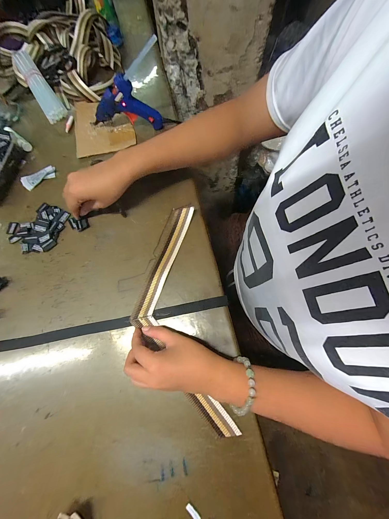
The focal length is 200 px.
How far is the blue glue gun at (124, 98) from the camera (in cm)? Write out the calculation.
Edges: (95, 118), (163, 118)
Actual size: about 13.4 cm
Apparent size = 163 - 95 = 68 px
Depth = focal length * actual size / apparent size = 200 * 13.4 / 68 = 39.4 cm
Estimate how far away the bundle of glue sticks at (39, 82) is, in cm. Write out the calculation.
Edges: (16, 51), (61, 120)
Actual size: about 19.5 cm
Apparent size = sqrt((61 - 16)^2 + (120 - 51)^2) = 82 px
Depth = focal length * actual size / apparent size = 200 * 19.5 / 82 = 47.6 cm
